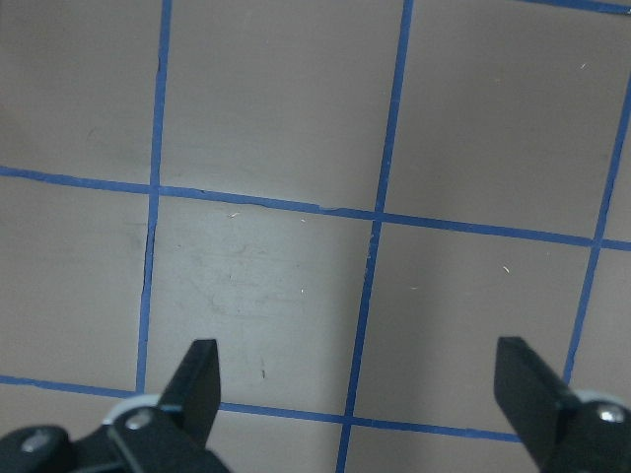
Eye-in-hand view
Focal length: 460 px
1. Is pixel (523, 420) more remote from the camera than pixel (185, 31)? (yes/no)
no
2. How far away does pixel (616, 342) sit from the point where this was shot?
about 52.0 cm
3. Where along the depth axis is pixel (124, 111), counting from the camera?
about 47.8 cm
